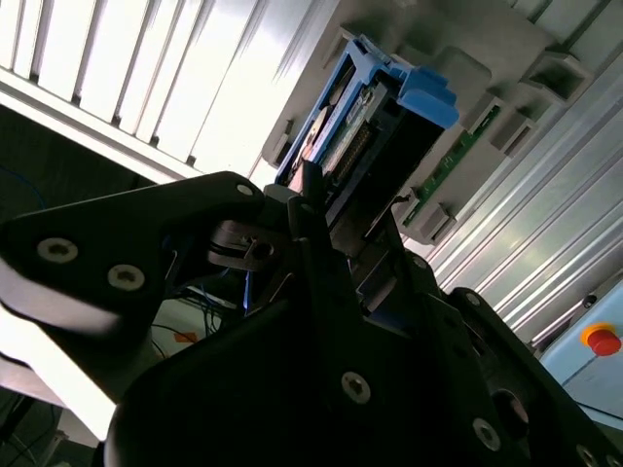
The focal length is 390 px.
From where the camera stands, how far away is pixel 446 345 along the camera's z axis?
3.36 inches

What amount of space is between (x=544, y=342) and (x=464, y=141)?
0.313 m

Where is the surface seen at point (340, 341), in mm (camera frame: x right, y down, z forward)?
(6, 21, 75)

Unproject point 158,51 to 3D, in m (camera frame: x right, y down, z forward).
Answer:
(-0.135, -0.160, 0.339)

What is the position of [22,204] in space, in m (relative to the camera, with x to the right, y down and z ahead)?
(-1.035, -0.095, 1.373)

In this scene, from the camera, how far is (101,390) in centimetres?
6.2

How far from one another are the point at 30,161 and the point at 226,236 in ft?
4.969

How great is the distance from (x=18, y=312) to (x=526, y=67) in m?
0.382

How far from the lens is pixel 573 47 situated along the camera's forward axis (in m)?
0.322

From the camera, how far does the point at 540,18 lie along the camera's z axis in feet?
1.024

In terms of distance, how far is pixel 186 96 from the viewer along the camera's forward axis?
1.177 ft

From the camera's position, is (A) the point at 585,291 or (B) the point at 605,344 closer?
(B) the point at 605,344

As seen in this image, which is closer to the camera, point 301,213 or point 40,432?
point 301,213

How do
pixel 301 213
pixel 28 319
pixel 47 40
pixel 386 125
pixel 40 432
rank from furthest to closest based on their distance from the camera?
pixel 40 432, pixel 47 40, pixel 386 125, pixel 301 213, pixel 28 319

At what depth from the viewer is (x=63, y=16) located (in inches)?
12.91

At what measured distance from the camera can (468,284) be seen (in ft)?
1.479

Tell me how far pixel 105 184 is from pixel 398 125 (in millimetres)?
1394

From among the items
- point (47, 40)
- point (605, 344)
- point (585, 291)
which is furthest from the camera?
point (585, 291)

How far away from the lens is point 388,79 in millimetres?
141

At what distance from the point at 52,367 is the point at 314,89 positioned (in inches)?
12.53

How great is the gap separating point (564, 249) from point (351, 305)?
43.2 centimetres

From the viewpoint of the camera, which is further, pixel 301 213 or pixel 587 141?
pixel 587 141

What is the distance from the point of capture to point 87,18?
0.328 metres
